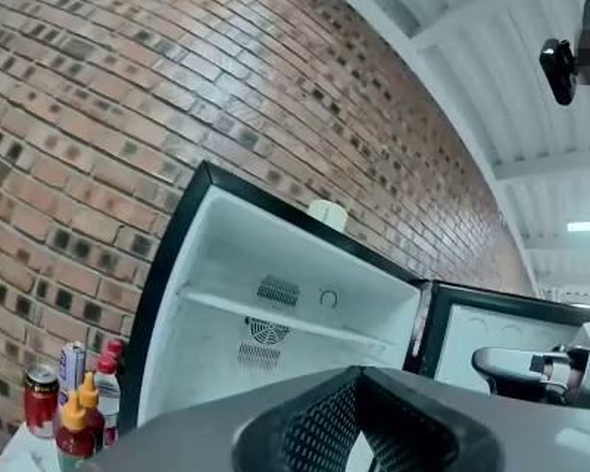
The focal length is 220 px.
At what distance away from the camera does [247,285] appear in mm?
450

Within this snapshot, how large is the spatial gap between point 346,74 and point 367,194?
1.654 ft

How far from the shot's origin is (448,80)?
49.90 inches

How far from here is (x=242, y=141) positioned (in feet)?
2.015

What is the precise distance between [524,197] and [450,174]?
70.19 inches

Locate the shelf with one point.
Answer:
(289, 321)

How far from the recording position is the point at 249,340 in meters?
0.433

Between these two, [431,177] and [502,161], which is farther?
[502,161]

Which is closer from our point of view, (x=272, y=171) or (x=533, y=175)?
(x=272, y=171)

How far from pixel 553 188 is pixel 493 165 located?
30.67 inches

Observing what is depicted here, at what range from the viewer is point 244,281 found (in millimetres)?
449

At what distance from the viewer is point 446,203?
3.438 feet

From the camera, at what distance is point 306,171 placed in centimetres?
69.0

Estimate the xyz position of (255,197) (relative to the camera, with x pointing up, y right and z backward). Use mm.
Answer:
(44, -46, -264)

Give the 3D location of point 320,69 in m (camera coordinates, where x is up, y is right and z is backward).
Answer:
(0.612, 0.059, -0.737)

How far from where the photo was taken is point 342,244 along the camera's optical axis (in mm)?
303

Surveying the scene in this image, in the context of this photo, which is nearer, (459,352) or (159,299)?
(159,299)

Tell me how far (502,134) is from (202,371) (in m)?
2.463
